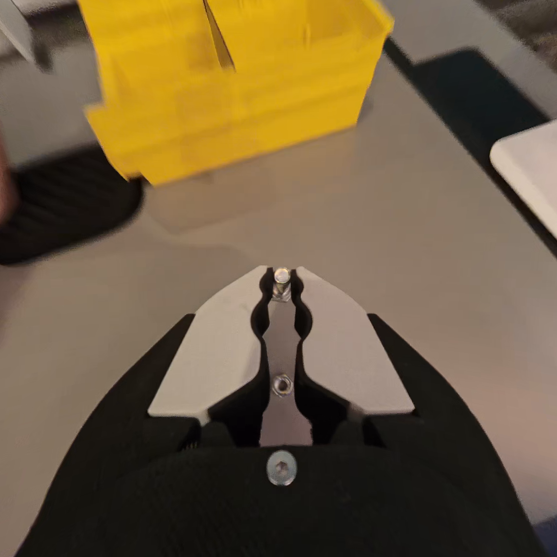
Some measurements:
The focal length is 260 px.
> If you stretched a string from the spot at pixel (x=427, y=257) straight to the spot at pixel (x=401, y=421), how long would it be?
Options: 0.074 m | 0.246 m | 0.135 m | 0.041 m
0.246 m
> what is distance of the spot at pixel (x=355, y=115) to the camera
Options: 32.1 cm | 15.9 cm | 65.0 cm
32.1 cm
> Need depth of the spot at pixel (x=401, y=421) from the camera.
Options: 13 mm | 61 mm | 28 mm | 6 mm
61 mm
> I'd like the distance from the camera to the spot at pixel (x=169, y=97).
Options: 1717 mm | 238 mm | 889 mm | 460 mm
238 mm
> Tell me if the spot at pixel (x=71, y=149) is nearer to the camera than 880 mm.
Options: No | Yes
Yes
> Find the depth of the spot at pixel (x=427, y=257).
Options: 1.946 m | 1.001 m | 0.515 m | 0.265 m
0.265 m
